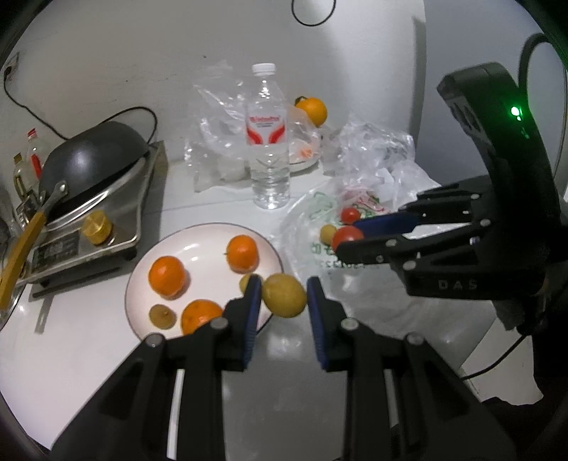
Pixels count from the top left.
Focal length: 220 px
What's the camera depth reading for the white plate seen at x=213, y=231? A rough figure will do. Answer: 27 cm
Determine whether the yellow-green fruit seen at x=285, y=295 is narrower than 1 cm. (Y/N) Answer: N
